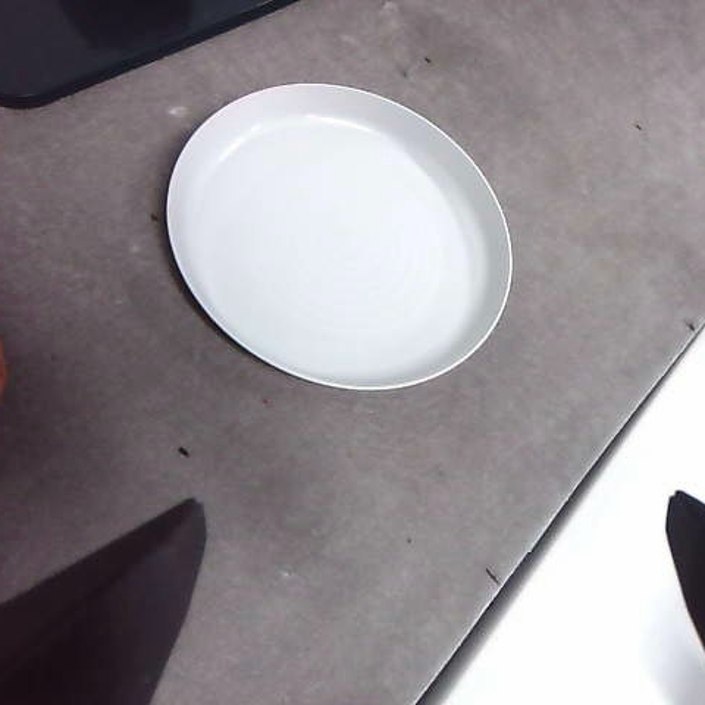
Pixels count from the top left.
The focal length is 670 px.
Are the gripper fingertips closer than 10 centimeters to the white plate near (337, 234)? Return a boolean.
False
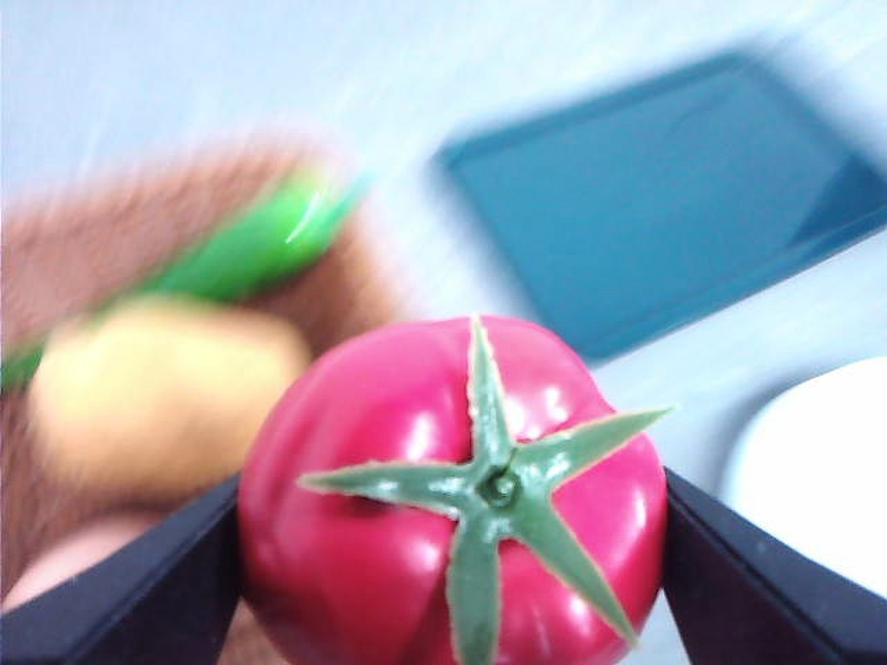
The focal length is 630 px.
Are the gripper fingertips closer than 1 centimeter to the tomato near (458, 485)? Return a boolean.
False
